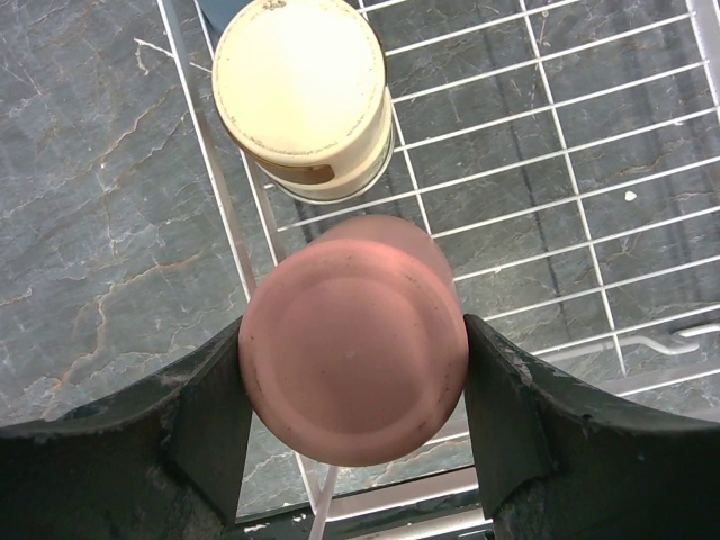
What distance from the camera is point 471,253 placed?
0.944ft

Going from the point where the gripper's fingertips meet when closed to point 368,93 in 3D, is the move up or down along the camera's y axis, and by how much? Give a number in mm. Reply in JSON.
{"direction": "up", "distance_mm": 83}

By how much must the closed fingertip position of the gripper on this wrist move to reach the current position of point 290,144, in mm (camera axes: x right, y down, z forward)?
(-25, -64, 10)

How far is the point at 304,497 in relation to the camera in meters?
0.30

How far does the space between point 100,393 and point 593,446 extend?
326 mm

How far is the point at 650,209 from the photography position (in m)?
0.28

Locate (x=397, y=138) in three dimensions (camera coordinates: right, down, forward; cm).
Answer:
(2.0, -8.5, 28.7)

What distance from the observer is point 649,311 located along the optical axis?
28.5 cm

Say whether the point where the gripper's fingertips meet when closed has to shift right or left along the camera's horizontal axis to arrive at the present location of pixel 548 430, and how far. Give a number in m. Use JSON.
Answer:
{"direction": "right", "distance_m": 0.036}

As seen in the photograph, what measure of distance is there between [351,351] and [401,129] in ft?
0.69

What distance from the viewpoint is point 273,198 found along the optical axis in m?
0.29

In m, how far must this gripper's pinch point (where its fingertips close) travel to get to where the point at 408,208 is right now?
0.15

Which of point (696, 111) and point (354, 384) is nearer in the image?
point (354, 384)

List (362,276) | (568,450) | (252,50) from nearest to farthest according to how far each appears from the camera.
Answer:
1. (568,450)
2. (362,276)
3. (252,50)

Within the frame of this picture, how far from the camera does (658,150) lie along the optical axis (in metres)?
0.28

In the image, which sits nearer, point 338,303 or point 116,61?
point 338,303

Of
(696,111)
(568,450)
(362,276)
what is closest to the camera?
(568,450)

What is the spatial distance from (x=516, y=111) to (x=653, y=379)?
7.77 inches

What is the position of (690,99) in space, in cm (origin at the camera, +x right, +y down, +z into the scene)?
(20.8, -10.9, 27.9)

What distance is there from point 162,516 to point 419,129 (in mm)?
258

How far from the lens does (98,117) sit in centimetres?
29.3

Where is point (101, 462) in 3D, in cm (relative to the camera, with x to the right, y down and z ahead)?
(-3.7, 2.7, 6.0)

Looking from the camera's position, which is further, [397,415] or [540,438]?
[397,415]

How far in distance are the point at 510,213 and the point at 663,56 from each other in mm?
139

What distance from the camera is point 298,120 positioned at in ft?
0.52

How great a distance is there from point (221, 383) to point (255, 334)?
0.01 meters

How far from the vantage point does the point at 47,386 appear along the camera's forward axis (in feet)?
0.99
